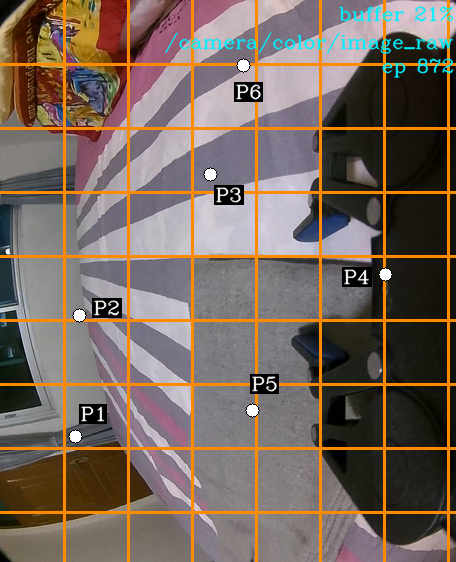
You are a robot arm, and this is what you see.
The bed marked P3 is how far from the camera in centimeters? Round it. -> 21 centimeters
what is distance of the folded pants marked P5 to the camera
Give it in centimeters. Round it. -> 21 centimeters
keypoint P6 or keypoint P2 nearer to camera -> keypoint P6
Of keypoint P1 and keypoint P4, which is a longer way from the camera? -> keypoint P1
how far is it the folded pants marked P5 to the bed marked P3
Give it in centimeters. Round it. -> 21 centimeters
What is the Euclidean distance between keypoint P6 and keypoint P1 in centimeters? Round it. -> 225 centimeters
